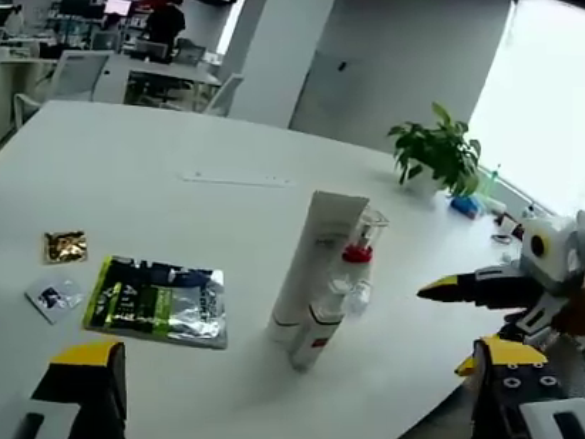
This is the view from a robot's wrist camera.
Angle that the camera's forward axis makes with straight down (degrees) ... 63
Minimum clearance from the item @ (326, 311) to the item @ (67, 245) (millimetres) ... 279
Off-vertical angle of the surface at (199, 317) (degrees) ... 89
